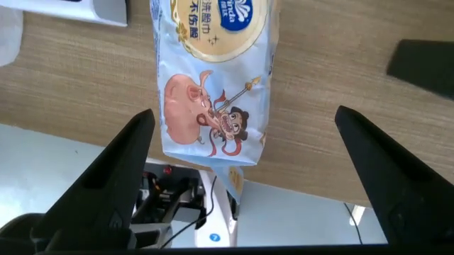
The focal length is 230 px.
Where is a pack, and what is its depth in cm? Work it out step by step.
Position in the image: (212, 78)
Endpoints: (159, 102), (269, 102)
Apparent size = 269 − 159 = 110 px
Real size ≈ 7.2 cm
Distance from the camera = focal length × real size ÷ apparent size = 230 × 7.2 ÷ 110 = 15.1 cm
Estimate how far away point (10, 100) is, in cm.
28.8
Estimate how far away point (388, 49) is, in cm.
21.0
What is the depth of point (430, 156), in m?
0.24
